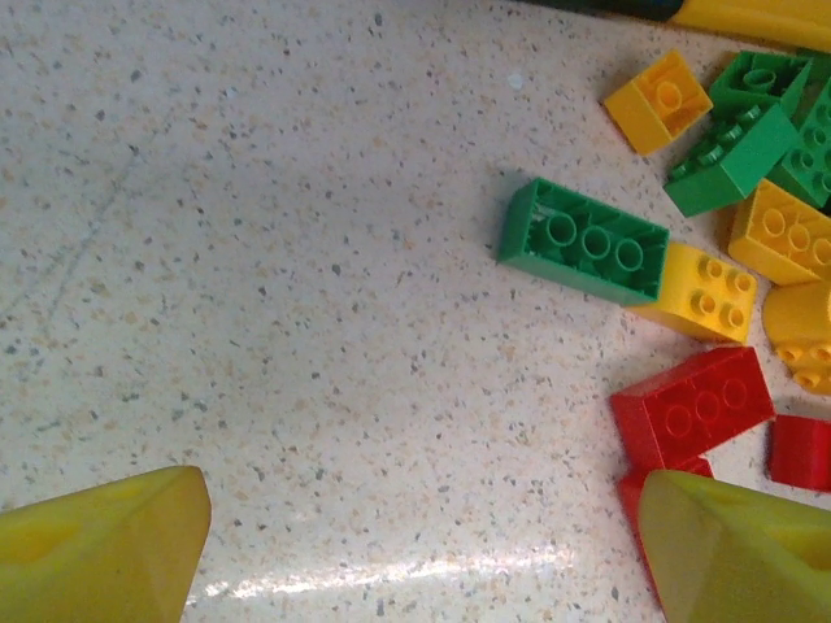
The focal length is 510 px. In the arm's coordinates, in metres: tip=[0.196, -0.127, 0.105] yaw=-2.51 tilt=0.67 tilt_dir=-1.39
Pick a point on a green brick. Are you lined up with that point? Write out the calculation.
Green brick: pixel (584, 243)
Spot straight below the gripper: (337, 436)
Gap right in the picture ≈ 0.097 m
Gap up in the picture ≈ 0.075 m
Picture right, in the arm's axes = (cos(yaw), sin(yaw)) = (cos(-2.51), sin(-2.51)) = (-0.807, -0.590)
Picture up, in the arm's axes = (-sin(yaw), cos(yaw)) = (0.590, -0.807)
Move = gap right × picture right + gap up × picture up = 0.097 × (-0.807, -0.590) + 0.075 × (0.590, -0.807) = (-0.034, -0.118) m
Target = tip + move = (0.196, -0.127) + (-0.034, -0.118) = (0.162, -0.245) m
Length of the move = √((-0.034)² + (-0.118)²) = 0.123 m
Lined up (within 0.02 m)? 0.123 ≥ 0.02, so no
